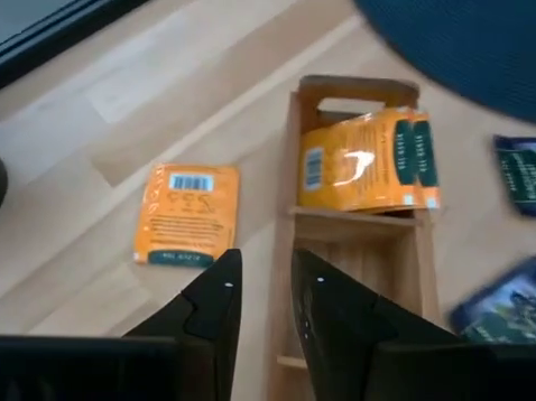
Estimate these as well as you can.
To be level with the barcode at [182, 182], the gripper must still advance 0.150 m.
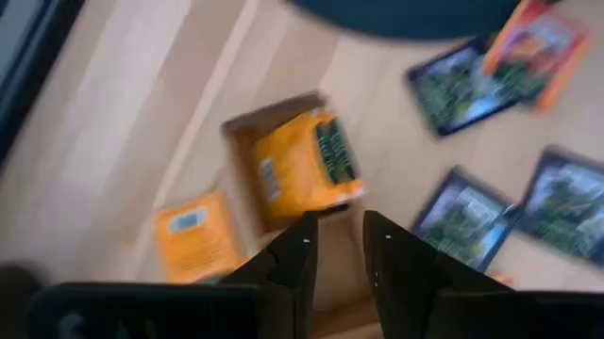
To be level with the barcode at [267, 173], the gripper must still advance 0.123 m.
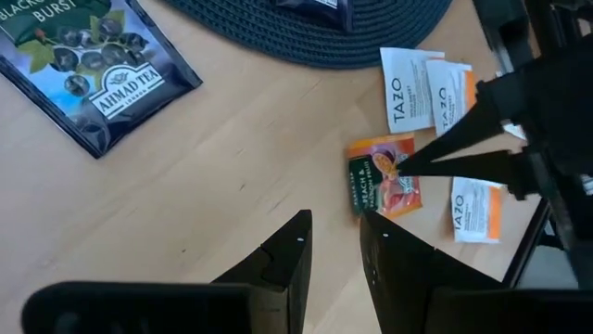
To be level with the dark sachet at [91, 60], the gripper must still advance 0.046 m.
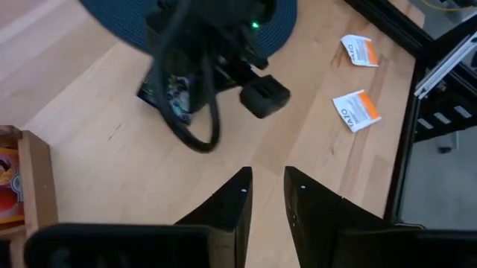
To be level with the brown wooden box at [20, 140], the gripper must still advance 0.096 m.
